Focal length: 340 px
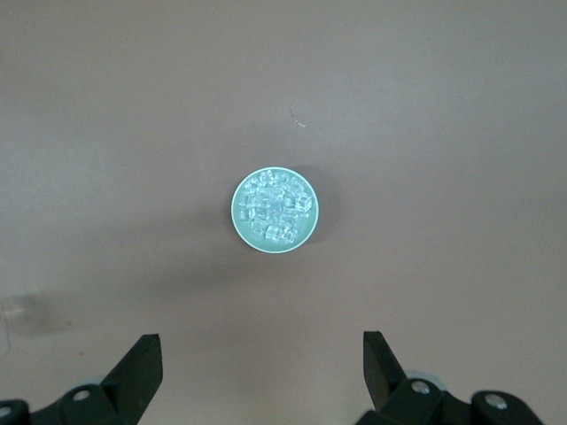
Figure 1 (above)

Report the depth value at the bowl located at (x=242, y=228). It's roughly 54.8 cm from the lens.
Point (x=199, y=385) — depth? It's about 63.9 cm away.
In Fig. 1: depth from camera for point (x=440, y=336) The depth is 61.4 cm.
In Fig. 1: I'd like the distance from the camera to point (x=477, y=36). I'd say 53.3 cm.
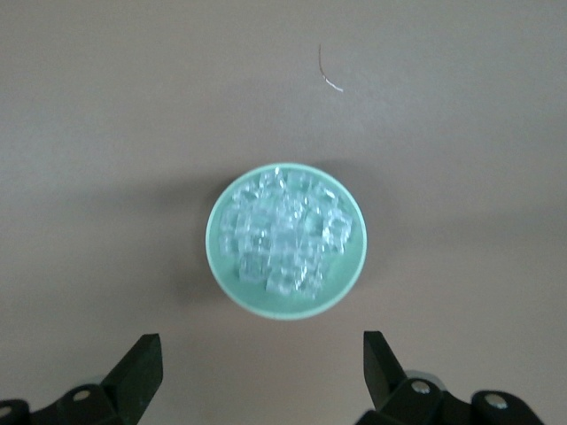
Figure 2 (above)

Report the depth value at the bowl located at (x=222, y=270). The bowl located at (x=222, y=270) sits about 30.1 cm away.
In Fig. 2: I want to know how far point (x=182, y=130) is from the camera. I'd say 32.1 cm.
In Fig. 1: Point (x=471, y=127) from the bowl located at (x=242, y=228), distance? Best guess: 40.7 cm.
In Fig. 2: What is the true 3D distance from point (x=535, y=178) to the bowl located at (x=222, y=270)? Around 30.8 cm, point to point.
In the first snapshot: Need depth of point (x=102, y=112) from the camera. About 56.4 cm from the camera.
